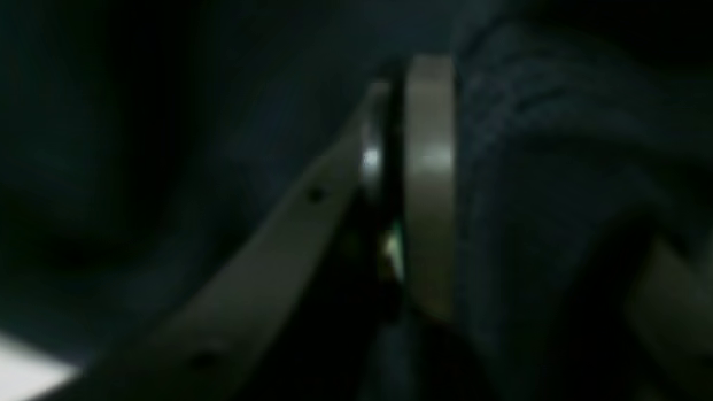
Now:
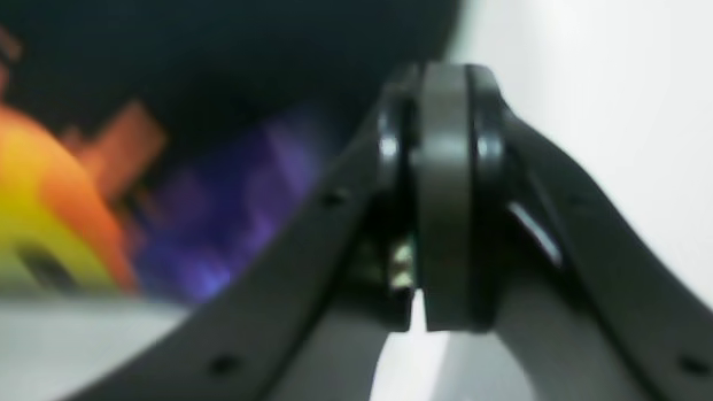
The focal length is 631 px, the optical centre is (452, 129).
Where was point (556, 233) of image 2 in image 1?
on the gripper
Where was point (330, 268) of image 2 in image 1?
on the gripper
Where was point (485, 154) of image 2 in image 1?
on the gripper
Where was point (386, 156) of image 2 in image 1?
on the gripper
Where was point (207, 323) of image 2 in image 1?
on the gripper
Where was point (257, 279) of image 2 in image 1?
on the gripper
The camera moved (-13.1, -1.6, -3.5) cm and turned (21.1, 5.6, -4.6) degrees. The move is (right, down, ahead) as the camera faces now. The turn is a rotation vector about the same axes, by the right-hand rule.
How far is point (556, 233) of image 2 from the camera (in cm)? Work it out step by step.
Match in image 1: it moves with the camera, so can't triangulate
Depth by eye ≈ 8.0 cm
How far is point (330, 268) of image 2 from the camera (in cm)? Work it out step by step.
Match in image 1: it moves with the camera, so can't triangulate
Depth by eye ≈ 7.3 cm
